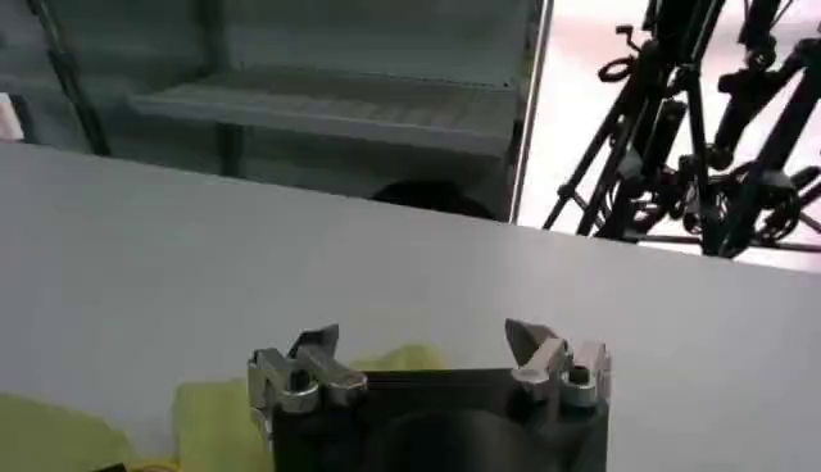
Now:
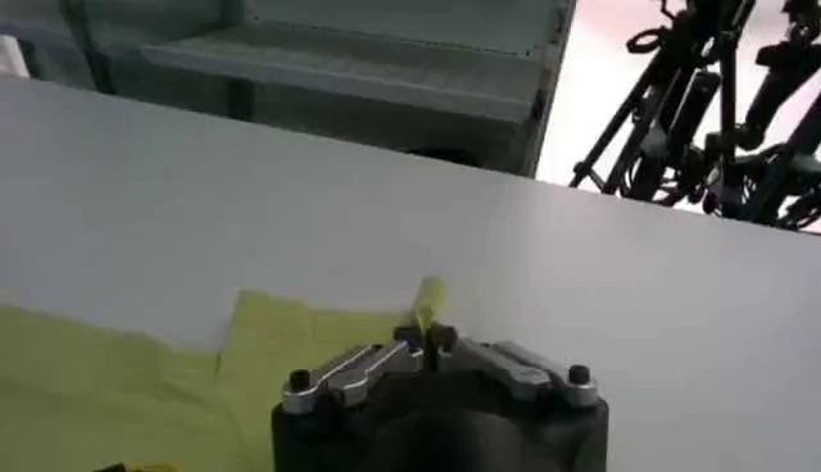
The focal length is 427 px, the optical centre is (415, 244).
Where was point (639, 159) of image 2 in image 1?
[618, 183]
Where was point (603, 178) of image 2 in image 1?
[586, 200]
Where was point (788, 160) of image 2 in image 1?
[758, 177]
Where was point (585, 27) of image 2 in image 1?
[559, 54]
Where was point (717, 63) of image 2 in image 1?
[682, 93]
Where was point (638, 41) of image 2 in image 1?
[608, 70]
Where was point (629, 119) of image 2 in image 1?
[606, 143]
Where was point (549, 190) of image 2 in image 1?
[526, 233]
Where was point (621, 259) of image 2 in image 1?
[594, 301]
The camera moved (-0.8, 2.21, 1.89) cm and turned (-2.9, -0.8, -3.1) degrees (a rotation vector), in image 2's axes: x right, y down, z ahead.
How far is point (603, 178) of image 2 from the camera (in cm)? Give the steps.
In image 1: (586, 200)
Lens distortion: small
Corrected for the turn = (586, 200) rotated by (2.9, 0.8, 3.1) degrees = (597, 187)
Parallax in y = 187 - 178 = 9 px, too small to triangulate
Depth by eye ~ 111.9 cm
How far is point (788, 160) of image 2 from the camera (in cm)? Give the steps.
In image 1: (758, 177)
Lens distortion: small
Corrected for the turn = (758, 177) rotated by (2.9, 0.8, 3.1) degrees = (775, 173)
Parallax in x = 775 - 788 = -13 px
Pixels from centre = 775 - 415 = 360 px
Depth = (focal length * move right - pixels from centre * move ahead) / parallax = (427 * (-0.8) - 360 * 1.89) / (-13) = (-341.6 - 680.4) / (-13) = -1022 / (-13) = 78.6 cm
